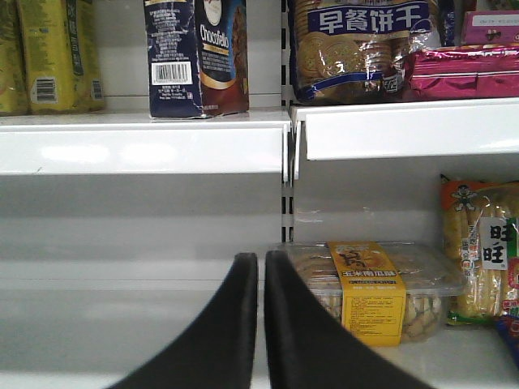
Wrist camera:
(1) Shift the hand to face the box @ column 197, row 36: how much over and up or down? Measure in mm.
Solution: 42 mm left, 65 mm up.
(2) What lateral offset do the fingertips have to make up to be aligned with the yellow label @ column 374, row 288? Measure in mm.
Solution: 135 mm right.
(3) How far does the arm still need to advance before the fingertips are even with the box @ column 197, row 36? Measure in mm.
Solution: 200 mm.
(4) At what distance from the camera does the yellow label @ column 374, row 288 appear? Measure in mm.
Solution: 464 mm.
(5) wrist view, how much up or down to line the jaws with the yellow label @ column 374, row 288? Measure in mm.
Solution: 210 mm down.
